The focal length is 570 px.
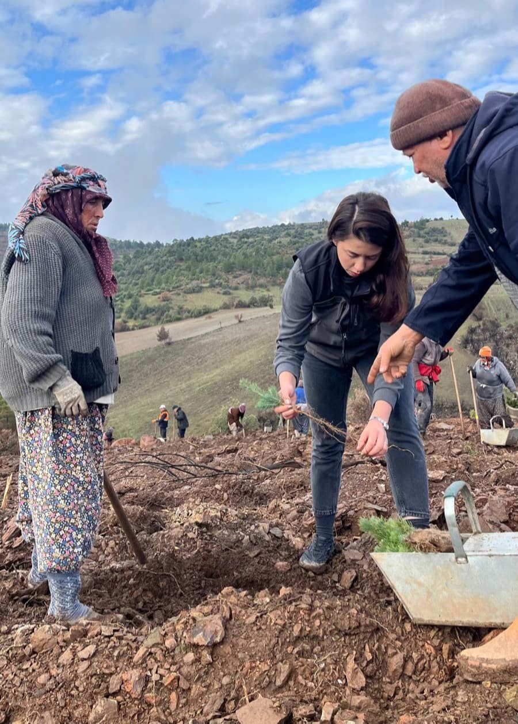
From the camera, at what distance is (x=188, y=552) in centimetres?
314

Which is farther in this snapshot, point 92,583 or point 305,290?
point 92,583

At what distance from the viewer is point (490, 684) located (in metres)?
1.64

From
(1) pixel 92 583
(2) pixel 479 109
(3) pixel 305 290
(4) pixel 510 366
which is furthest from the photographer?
(4) pixel 510 366

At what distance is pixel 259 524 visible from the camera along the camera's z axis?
136 inches

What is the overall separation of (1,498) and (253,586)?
335cm

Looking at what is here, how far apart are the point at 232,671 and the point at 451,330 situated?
1421 mm

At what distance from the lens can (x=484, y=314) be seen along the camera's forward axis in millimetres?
18469

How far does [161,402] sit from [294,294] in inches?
716

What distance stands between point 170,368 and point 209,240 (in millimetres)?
46593

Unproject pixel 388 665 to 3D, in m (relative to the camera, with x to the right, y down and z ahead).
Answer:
(0.44, 1.03, 1.92)

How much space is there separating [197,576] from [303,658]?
47.0 inches

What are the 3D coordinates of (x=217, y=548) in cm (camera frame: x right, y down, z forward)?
(-23, 104, 317)

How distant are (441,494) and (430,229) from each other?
50.2 meters

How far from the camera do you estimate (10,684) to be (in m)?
1.91

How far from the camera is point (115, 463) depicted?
6.21 meters

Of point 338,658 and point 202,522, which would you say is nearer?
point 338,658

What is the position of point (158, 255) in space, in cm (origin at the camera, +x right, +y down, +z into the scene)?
(-1143, -1212, 6469)

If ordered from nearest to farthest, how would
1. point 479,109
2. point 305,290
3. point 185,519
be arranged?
point 479,109
point 305,290
point 185,519

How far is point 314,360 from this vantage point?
264 centimetres

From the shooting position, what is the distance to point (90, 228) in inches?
98.0

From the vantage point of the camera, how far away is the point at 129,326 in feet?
121

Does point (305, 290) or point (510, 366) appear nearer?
point (305, 290)
